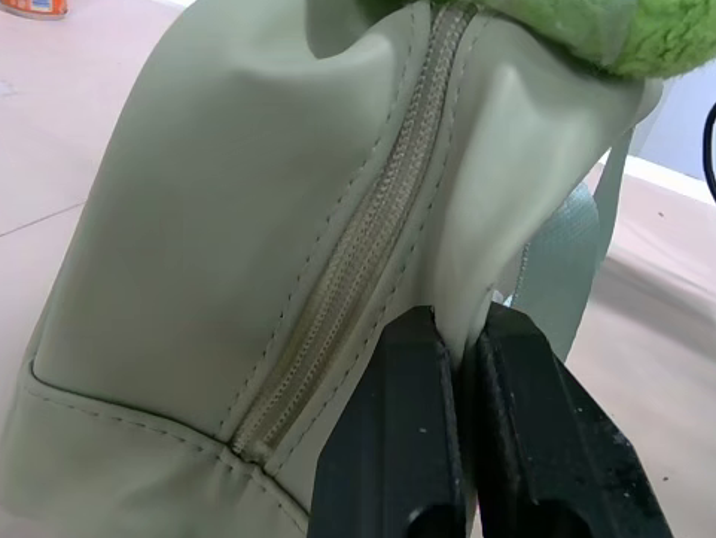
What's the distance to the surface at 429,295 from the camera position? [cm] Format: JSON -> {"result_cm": 9.5}
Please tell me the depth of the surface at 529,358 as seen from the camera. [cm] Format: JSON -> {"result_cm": 7.1}
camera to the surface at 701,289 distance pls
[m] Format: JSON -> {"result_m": 0.425}
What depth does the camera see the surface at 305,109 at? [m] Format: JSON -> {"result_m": 0.103}
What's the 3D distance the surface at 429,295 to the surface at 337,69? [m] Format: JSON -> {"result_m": 0.042}
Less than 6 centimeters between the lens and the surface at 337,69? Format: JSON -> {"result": false}
